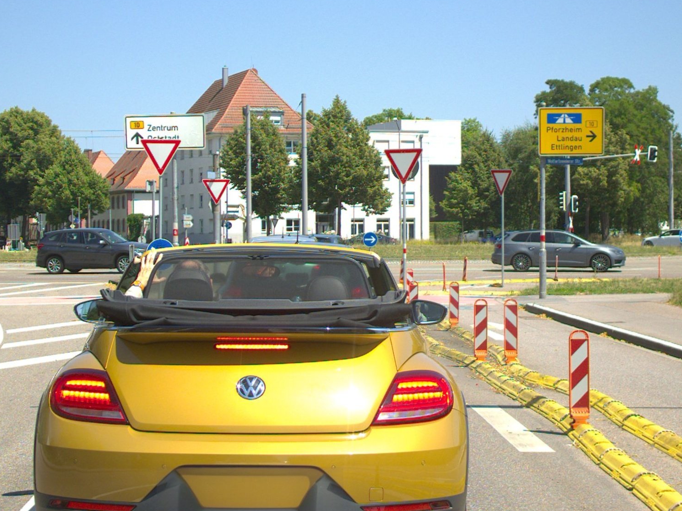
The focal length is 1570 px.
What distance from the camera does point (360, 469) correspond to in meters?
5.83

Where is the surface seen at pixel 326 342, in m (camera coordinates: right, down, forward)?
(-0.06, 0.33, 6.09)

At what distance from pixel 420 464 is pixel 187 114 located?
101ft

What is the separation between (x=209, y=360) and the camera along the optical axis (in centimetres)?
612

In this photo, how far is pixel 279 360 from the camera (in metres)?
6.17

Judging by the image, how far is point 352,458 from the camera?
587 centimetres

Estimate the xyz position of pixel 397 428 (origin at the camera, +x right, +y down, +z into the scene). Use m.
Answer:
(0.21, 0.66, 6.00)

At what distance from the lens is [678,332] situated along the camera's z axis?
22.7m

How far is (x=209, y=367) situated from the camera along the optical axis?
609 cm

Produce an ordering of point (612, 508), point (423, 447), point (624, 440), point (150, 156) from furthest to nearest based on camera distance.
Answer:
point (150, 156)
point (624, 440)
point (612, 508)
point (423, 447)

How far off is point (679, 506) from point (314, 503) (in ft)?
10.4

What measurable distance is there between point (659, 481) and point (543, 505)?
775 mm

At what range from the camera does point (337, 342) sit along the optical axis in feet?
20.1

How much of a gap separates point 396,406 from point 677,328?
1820 cm

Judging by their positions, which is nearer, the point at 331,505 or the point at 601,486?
the point at 331,505

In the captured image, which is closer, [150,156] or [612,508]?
[612,508]

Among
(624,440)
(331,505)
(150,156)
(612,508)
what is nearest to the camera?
(331,505)

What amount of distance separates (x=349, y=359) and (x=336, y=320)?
0.21 meters

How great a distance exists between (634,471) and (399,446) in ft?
13.3

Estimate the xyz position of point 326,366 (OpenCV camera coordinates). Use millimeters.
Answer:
(-57, 428, 6127)

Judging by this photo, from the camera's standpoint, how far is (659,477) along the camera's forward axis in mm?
9346

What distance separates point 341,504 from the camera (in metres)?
5.78

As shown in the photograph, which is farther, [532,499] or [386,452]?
[532,499]
